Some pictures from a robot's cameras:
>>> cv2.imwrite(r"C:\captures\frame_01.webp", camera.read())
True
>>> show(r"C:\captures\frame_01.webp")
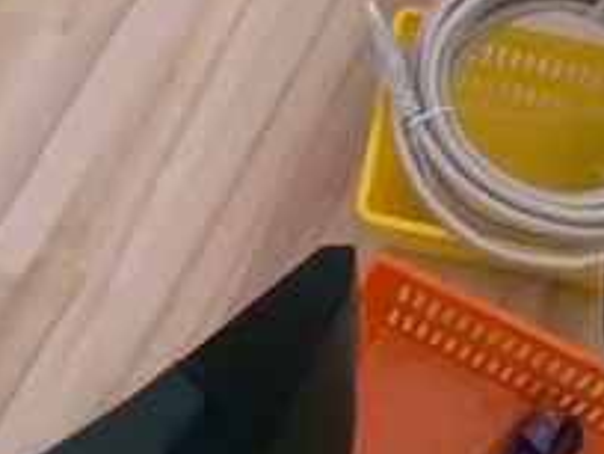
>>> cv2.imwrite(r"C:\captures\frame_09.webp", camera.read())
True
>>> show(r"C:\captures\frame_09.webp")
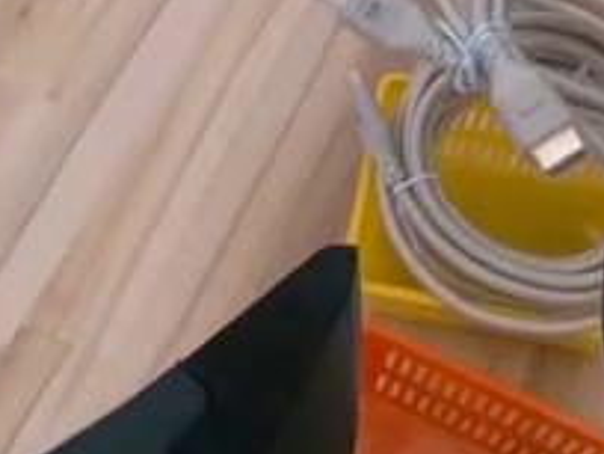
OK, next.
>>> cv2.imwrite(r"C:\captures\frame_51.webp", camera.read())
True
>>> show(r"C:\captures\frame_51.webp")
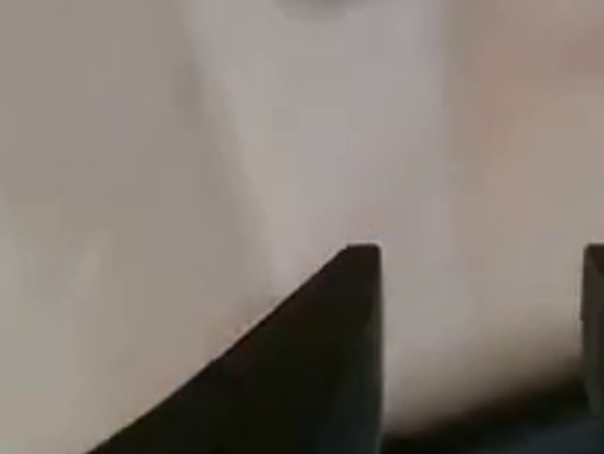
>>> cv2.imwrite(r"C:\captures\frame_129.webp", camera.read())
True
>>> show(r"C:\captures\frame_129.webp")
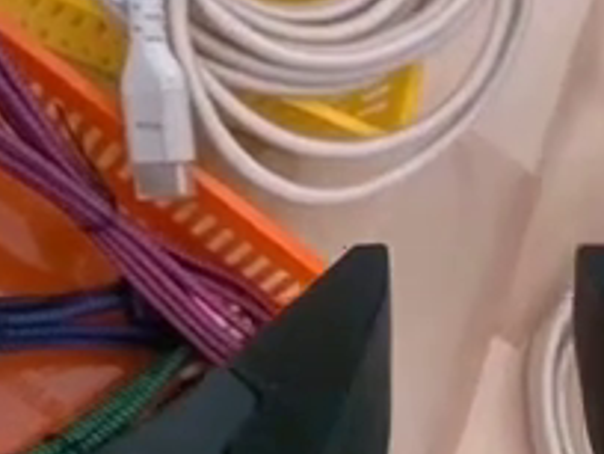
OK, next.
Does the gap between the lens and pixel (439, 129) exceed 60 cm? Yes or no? no
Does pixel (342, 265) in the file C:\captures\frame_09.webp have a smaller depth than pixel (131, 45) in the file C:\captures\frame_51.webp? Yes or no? yes
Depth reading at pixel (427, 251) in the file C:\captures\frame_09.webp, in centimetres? 40.3
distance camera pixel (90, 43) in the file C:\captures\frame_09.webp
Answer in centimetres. 53.1
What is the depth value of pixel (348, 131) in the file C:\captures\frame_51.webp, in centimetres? 20.4
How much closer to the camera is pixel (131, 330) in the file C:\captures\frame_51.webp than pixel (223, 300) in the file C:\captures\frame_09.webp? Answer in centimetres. 23.7
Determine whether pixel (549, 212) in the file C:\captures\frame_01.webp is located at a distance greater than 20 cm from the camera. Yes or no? yes
